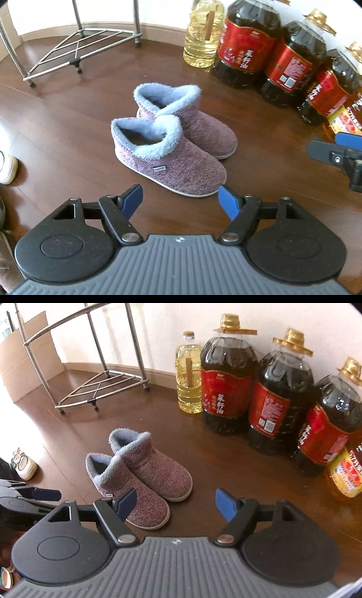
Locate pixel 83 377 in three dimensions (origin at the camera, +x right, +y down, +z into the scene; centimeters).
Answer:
(-67.5, -51.9, 96.5)

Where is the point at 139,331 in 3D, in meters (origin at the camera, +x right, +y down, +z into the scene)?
(-0.165, -0.496, 0.559)

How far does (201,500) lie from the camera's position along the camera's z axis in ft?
1.32

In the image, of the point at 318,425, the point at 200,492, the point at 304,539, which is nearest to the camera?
the point at 304,539

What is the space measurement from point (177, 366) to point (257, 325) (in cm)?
27.5

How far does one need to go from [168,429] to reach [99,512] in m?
0.50

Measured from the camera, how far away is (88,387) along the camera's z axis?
80.7 centimetres

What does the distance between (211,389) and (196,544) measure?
40.2cm

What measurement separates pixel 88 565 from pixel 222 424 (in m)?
0.48

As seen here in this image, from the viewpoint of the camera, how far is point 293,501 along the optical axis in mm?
363

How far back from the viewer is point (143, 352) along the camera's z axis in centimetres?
63.7

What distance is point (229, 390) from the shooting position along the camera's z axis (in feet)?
1.25

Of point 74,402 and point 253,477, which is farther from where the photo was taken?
point 74,402

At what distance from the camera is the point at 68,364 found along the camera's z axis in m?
1.11

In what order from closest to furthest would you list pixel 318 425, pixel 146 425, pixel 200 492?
1. pixel 318 425
2. pixel 200 492
3. pixel 146 425

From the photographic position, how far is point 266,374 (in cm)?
30.1

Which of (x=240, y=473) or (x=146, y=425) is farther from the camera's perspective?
(x=146, y=425)

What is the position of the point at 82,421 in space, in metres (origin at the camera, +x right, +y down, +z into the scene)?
(-0.425, -0.130, 0.646)

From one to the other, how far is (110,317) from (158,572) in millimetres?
901

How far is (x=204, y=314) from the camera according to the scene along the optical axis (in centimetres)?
39.0

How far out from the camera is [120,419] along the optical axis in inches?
24.35

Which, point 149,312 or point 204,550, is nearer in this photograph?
point 204,550

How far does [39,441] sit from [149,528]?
713mm
